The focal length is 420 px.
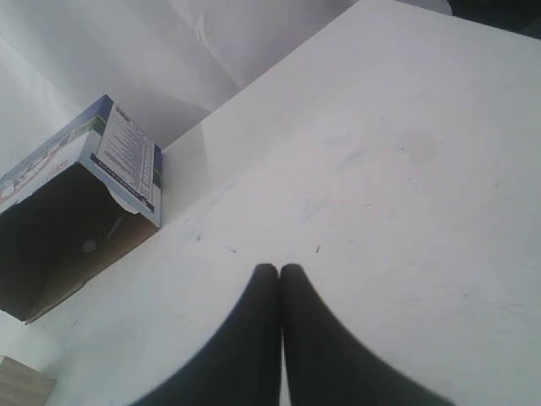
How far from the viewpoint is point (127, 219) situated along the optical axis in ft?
1.894

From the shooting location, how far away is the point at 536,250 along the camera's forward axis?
25.5 cm

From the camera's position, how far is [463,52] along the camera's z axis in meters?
0.437

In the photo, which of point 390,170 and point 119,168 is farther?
point 119,168

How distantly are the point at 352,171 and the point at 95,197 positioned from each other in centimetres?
43.4

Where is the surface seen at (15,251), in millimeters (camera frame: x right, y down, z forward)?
(-356, 93, 591)

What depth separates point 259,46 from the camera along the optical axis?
693 millimetres

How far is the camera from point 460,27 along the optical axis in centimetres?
47.4

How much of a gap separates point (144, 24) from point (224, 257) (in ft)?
1.355

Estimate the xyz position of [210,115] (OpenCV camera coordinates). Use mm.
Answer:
(-98, -115, 687)

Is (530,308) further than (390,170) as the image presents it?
No

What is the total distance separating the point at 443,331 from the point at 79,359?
1.143 ft

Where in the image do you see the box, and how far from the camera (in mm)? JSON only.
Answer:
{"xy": [73, 211], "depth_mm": 654}

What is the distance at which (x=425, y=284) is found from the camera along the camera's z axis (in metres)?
0.278

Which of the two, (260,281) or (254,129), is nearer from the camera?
(260,281)

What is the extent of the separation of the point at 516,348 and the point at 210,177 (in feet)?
1.285

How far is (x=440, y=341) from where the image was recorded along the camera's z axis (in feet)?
0.811

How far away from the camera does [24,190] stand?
46.3 centimetres

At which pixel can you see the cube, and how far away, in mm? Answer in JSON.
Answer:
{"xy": [21, 382], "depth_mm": 404}
